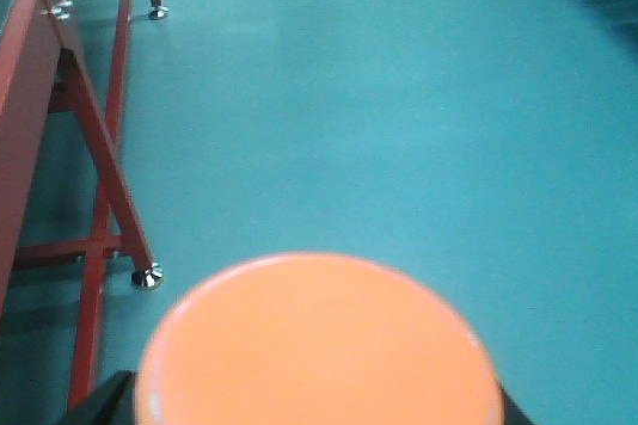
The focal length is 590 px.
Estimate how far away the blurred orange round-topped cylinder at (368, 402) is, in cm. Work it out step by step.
Real size ~ 5.2 cm
Opposite edges: (135, 402), (502, 402)
Size in the image = 502 - 135 = 367 px
Distance from the camera = focal length * real size / size in the image = 590 * 5.2 / 367 = 8.4 cm
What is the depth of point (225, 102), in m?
2.023
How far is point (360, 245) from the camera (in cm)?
148.0
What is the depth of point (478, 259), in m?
1.408
